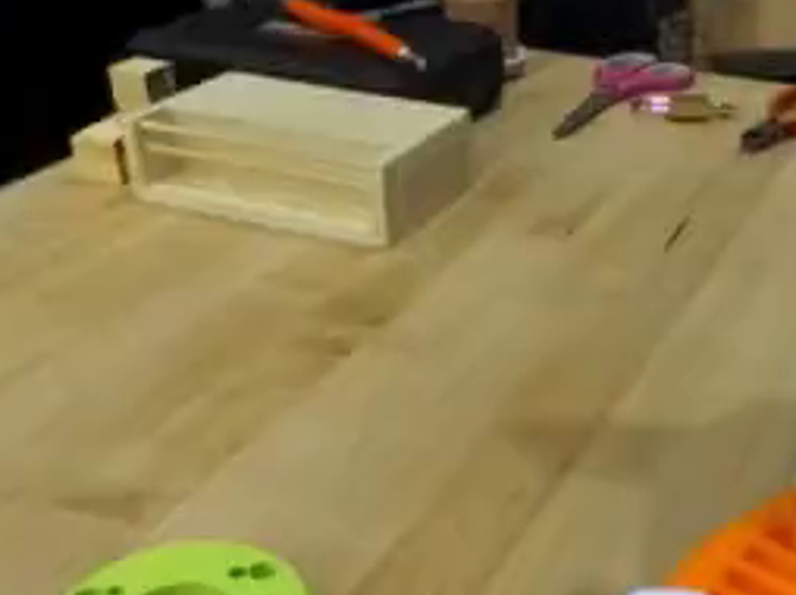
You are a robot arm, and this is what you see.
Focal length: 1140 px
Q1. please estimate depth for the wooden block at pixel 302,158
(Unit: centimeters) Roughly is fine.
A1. 68

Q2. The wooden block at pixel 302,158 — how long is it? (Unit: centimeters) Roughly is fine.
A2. 21

